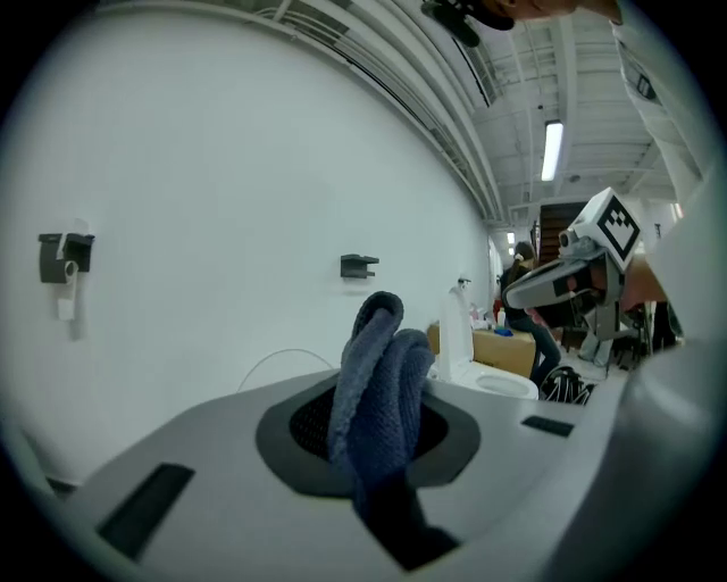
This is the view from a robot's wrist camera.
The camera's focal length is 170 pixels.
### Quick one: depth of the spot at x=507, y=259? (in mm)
4288 mm

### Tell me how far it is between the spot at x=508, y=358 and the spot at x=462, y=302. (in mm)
505 mm

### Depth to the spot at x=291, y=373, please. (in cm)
34.6 cm

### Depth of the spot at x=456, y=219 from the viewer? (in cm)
191.8 cm

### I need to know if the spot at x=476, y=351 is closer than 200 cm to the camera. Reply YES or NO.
YES

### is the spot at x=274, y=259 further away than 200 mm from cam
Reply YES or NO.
YES

